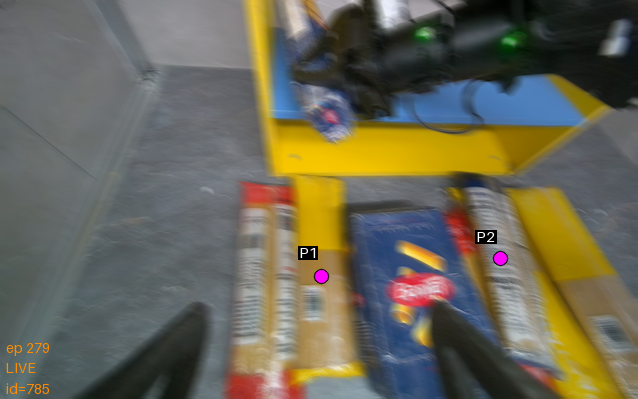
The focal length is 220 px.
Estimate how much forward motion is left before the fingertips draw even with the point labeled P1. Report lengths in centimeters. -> 16.3 cm.
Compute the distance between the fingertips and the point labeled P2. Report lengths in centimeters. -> 34.6 cm.
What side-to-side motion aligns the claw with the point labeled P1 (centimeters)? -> Right 0.6 cm.
